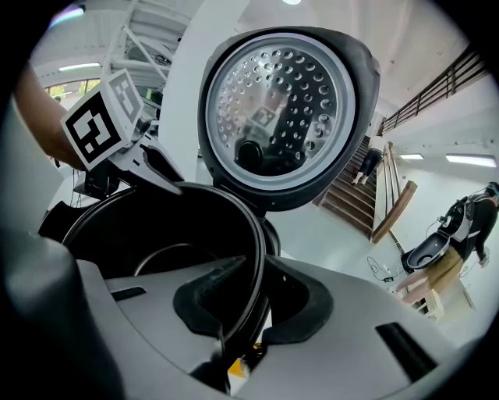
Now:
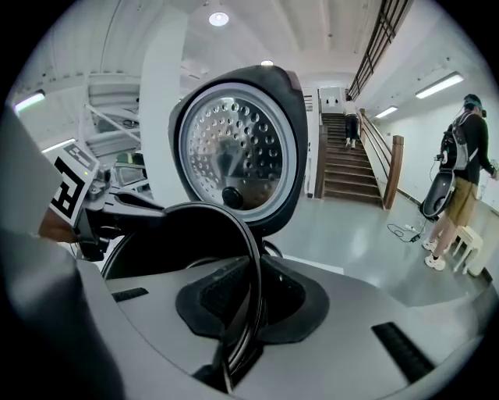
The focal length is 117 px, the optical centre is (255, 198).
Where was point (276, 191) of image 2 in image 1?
[307, 163]
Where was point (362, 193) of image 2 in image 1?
[357, 218]
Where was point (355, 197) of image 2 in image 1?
[348, 219]
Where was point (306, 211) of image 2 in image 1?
[301, 212]
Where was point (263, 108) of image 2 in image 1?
[332, 74]
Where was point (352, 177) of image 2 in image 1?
[353, 200]
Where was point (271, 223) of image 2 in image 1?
[286, 198]
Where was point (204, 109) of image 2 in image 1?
[262, 50]
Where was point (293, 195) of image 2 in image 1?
[327, 174]
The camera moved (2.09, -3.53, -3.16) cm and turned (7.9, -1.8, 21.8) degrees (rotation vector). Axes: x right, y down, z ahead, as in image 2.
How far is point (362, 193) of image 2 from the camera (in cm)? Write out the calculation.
Same point in image 1: (357, 218)
Lens distortion: too large to triangulate
Estimated depth ≈ 182.2 cm
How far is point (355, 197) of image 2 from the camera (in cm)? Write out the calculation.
Same point in image 1: (348, 219)
Lens distortion: too large to triangulate
Estimated depth ≈ 184.6 cm
